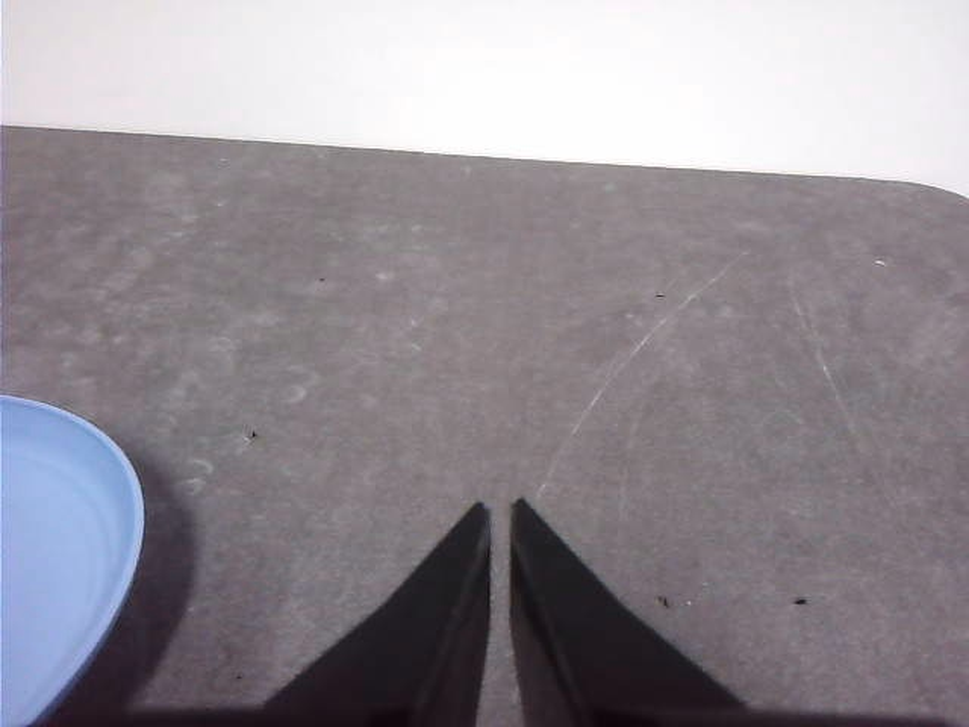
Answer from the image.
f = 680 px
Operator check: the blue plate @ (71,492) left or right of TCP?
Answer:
The blue plate @ (71,492) is positioned to the gripper's left.
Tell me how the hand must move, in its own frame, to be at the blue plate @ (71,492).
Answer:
The fingertips will meet the blue plate @ (71,492) after a gripper-frame move of 16.4 cm left, 7.1 cm down and 12.4 cm forward.
